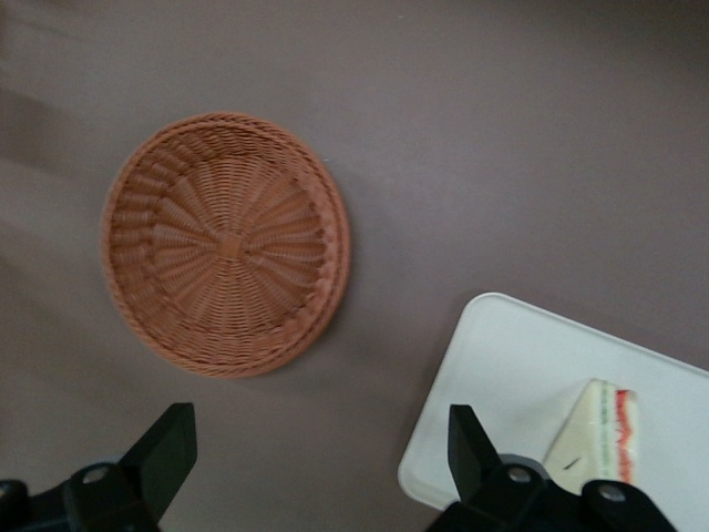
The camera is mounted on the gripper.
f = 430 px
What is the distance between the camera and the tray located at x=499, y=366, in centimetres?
49.3 centimeters.
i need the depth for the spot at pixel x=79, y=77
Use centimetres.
54.3 centimeters.
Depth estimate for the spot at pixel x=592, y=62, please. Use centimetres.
46.5 centimeters.
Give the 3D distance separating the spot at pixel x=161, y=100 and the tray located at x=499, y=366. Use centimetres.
52.0 centimeters.
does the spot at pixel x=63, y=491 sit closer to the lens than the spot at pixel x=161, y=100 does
Yes.
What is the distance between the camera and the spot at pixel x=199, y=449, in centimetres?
54.9 centimeters.
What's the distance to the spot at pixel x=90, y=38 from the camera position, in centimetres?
53.8 centimeters.
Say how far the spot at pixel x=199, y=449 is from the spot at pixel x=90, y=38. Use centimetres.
53.9 centimeters.
